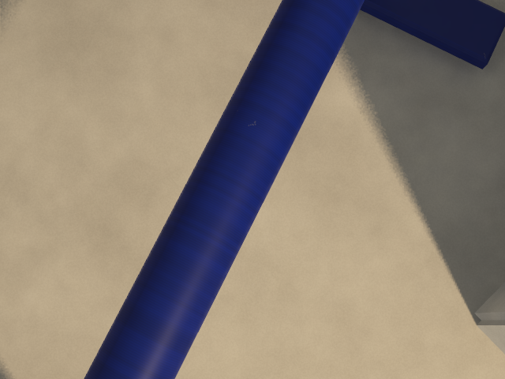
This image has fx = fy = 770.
What is the depth value of the point at 49,193?
38.5cm
How far apart, point to point, are the point at 150,51 and the point at 448,24?
15.5cm
Along the viewing direction, how far away is the point at 367,311?
38.3cm
What's the camera depth reading for the point at 150,51?
40.0cm
I want to know how far the point at 441,219 is from the camera.
39.3cm
Give me the direct distance from the point at 441,219 to the point at 367,311.
6.1cm
In this picture, how far from the camera is the point at 415,84?
40.4cm
